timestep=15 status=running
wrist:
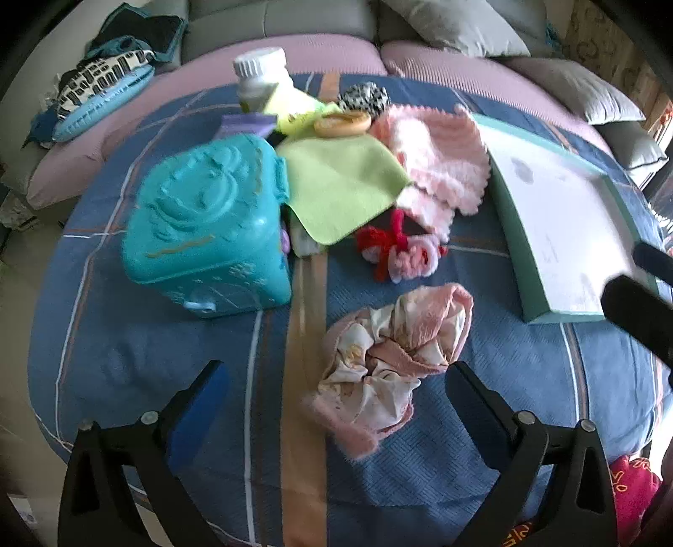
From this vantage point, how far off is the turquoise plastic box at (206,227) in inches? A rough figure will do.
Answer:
3
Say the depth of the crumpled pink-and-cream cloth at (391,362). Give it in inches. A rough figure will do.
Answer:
5
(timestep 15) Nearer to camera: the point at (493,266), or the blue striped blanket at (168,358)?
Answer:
blue striped blanket at (168,358)
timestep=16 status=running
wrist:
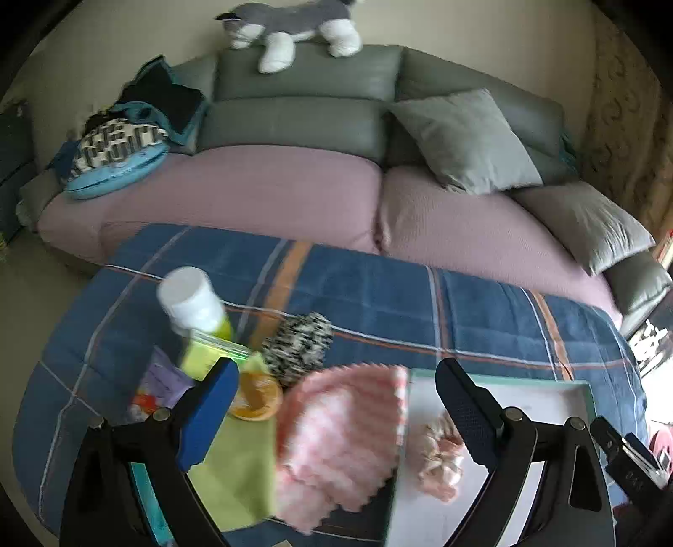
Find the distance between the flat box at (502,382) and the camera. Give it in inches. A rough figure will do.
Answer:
9
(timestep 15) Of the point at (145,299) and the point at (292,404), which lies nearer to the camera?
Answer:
point at (292,404)
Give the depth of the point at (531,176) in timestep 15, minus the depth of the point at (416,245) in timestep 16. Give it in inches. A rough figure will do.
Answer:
-10
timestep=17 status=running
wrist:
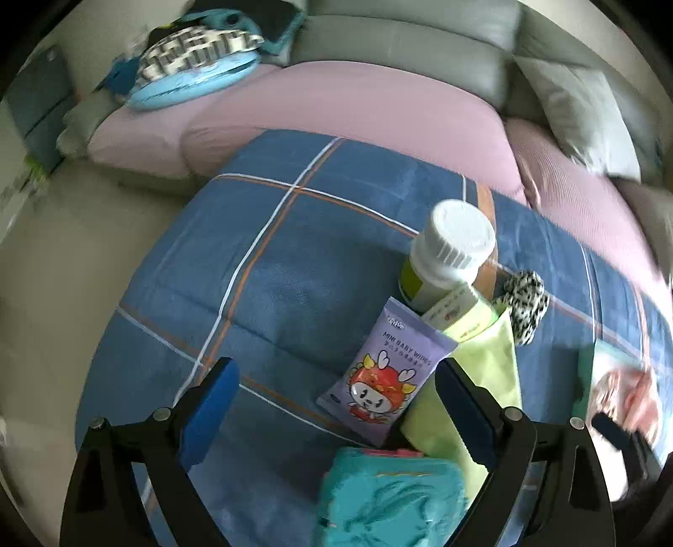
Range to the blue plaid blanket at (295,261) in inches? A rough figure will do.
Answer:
9
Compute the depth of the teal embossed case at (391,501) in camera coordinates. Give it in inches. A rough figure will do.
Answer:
4
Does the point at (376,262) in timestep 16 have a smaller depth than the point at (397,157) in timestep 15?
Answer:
No
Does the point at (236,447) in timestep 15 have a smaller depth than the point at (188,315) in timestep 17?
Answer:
Yes
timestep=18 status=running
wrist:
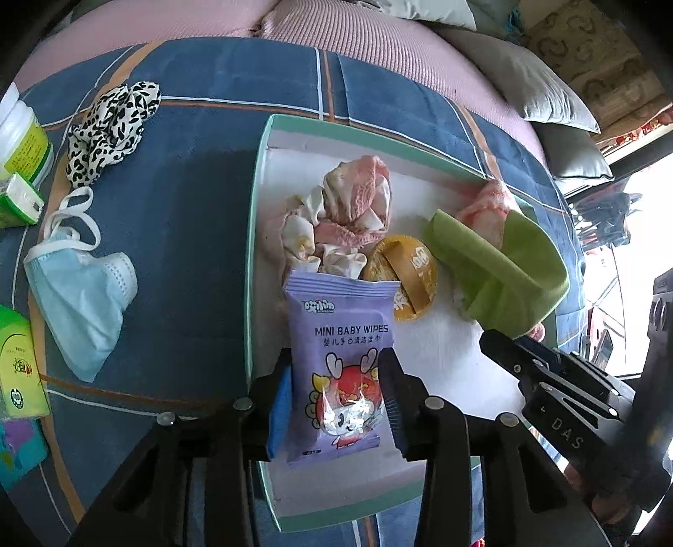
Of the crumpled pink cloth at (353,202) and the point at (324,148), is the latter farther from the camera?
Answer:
Yes
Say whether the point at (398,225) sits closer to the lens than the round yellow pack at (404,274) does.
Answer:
No
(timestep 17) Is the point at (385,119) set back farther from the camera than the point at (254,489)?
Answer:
Yes
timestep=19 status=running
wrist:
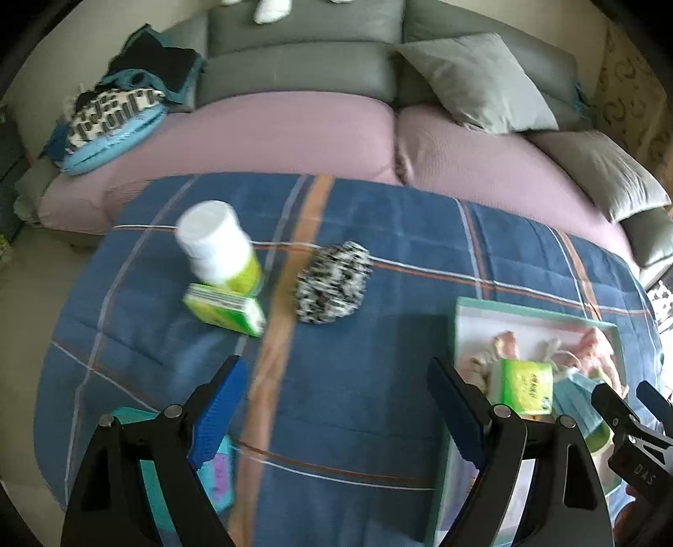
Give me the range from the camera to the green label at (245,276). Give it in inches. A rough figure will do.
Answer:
9
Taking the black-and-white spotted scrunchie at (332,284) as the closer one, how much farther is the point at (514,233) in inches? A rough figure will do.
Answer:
3
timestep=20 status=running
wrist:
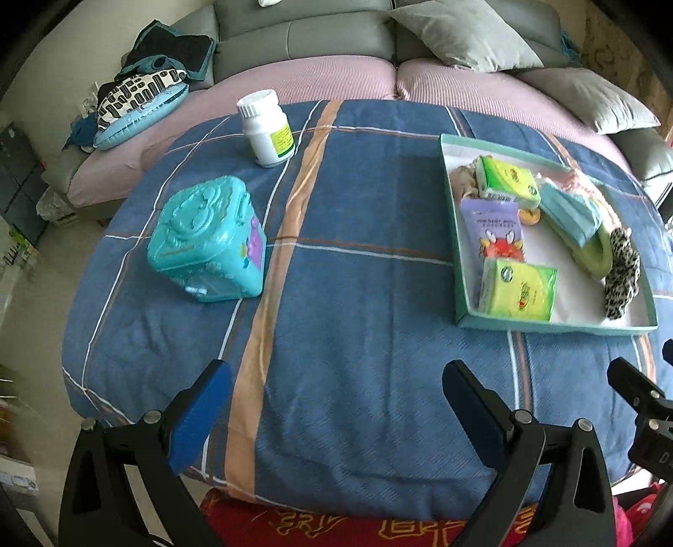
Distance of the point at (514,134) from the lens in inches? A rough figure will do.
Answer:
12
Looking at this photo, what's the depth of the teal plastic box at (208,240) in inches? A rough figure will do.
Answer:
6
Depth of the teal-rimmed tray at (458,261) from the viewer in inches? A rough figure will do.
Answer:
7
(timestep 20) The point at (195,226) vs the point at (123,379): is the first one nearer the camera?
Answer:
Yes
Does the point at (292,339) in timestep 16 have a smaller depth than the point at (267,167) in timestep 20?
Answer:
Yes
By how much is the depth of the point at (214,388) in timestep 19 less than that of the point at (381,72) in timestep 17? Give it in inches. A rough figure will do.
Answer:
18
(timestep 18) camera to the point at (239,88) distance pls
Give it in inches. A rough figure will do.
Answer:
6
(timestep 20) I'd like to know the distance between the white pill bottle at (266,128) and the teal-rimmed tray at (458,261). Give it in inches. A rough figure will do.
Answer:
10
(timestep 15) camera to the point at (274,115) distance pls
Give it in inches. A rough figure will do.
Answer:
7
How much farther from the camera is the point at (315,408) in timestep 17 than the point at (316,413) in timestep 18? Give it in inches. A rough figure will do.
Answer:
3
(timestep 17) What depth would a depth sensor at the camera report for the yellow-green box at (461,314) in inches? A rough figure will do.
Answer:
6
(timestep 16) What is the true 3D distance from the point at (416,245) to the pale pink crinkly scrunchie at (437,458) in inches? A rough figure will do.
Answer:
14
